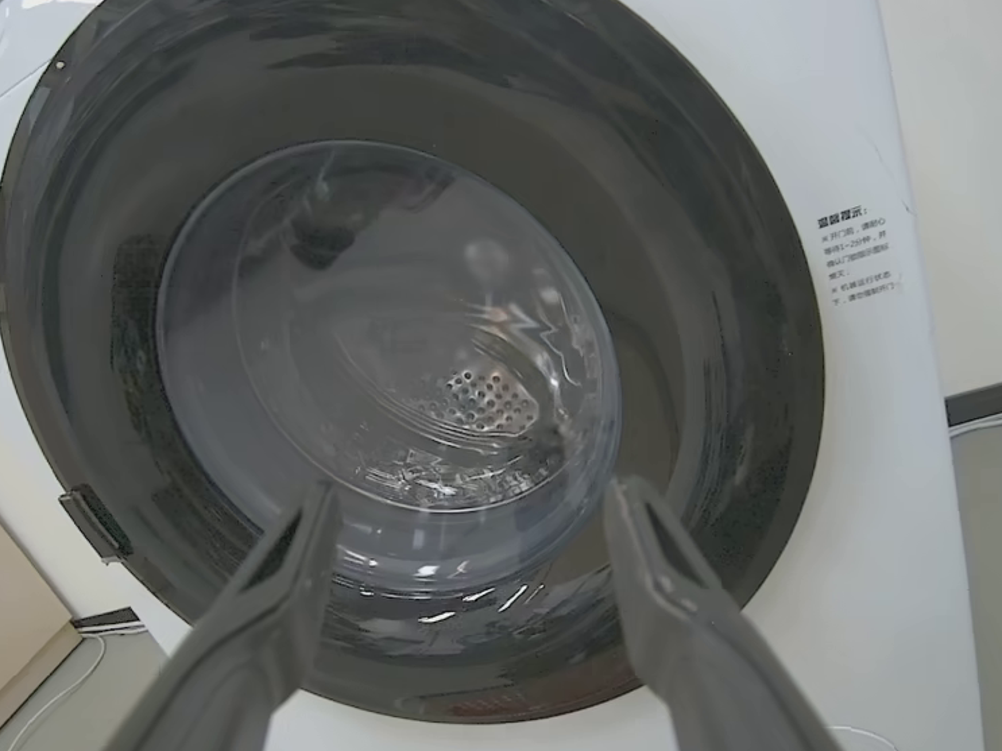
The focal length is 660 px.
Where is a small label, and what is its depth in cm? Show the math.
Location: (855, 231)
Edges: (845, 210), (867, 299)
Apparent size = √((867 - 845)² + (299 - 210)²) = 92 px
Physical size ≈ 4.6 cm
Depth = focal length × physical size / apparent size = 660 × 4.6 / 92 = 33.0 cm
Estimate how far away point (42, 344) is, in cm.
43.3
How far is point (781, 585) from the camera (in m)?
0.419
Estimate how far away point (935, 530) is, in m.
0.381
